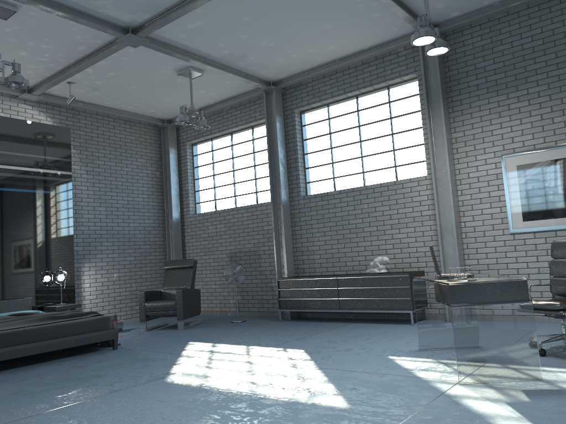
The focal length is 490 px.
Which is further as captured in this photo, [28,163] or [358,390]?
[28,163]

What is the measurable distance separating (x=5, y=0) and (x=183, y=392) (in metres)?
4.62

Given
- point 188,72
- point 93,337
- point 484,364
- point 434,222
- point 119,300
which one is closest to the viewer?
point 484,364

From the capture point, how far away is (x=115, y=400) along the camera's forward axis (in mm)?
3717

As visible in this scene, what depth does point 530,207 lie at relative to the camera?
604cm

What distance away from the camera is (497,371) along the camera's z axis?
3.47 meters

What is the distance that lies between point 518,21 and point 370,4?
1.94 meters

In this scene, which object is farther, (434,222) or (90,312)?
(434,222)

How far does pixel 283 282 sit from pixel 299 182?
1723 mm

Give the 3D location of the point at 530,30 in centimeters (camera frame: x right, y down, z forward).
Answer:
(309, -228, 612)

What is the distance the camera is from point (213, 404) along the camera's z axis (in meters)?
3.42

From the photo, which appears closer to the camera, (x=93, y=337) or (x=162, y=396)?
(x=162, y=396)

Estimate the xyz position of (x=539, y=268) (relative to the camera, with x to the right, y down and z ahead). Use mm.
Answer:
(3127, 683, 5969)

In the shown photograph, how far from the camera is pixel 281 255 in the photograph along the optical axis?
8.19 m

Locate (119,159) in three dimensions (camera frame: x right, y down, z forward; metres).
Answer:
(-3.13, -1.00, 9.37)

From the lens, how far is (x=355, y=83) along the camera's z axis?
25.1ft

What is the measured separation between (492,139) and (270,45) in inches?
129

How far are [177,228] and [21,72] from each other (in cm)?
396

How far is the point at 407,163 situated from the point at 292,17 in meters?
2.68

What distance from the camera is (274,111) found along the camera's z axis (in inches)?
325

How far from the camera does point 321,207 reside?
798 cm

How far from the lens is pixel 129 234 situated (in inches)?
369

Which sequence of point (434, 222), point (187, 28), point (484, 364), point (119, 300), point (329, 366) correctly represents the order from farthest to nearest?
point (119, 300), point (434, 222), point (187, 28), point (329, 366), point (484, 364)
